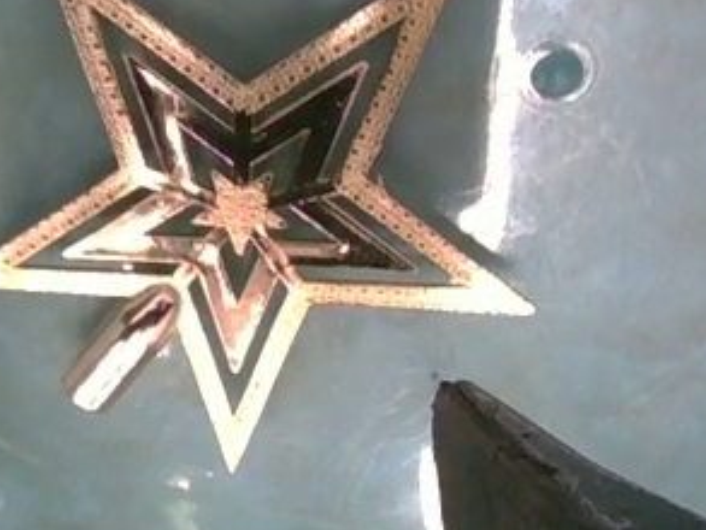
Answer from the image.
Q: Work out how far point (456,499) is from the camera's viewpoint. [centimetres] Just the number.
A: 13.9
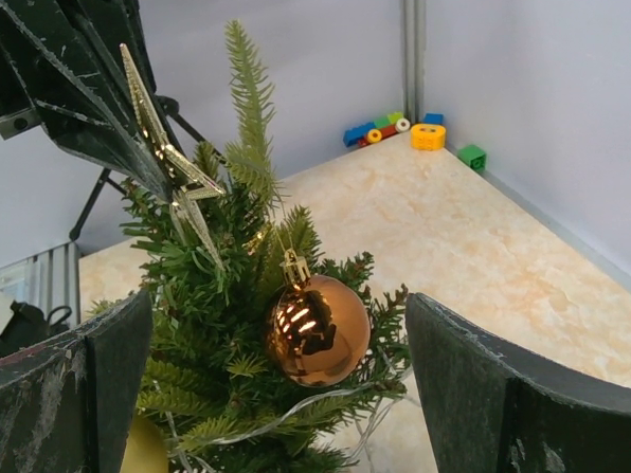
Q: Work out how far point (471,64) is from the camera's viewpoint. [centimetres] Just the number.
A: 76.8
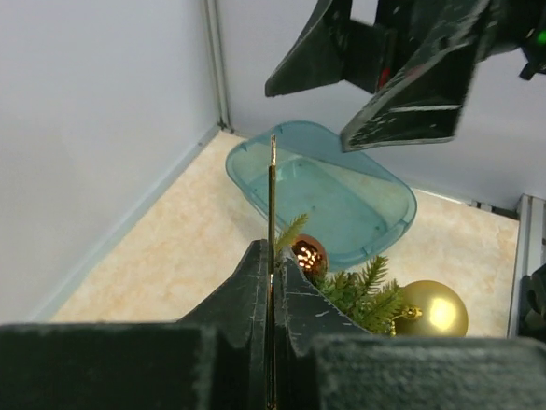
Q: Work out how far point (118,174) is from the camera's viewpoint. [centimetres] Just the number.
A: 78.8
